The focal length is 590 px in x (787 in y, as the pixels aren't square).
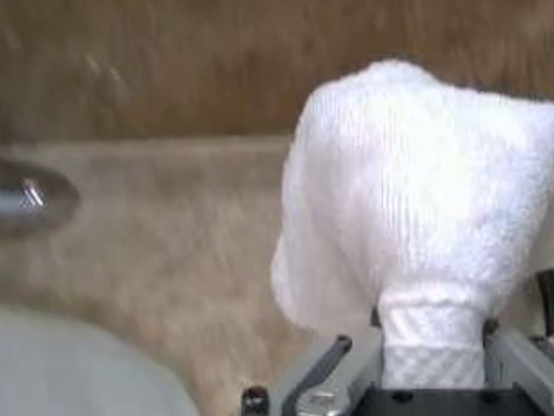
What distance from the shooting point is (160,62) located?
50.1cm

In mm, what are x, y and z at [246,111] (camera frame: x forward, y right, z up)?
(503, -23, 61)

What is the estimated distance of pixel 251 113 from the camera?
0.504 meters

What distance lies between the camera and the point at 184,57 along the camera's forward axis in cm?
49.5

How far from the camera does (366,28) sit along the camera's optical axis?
1.481 feet

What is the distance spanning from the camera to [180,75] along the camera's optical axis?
1.647 ft

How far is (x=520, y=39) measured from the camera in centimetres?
42.6

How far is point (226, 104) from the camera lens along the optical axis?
505 mm

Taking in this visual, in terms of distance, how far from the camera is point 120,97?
1.708 feet

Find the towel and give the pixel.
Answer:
(442, 193)
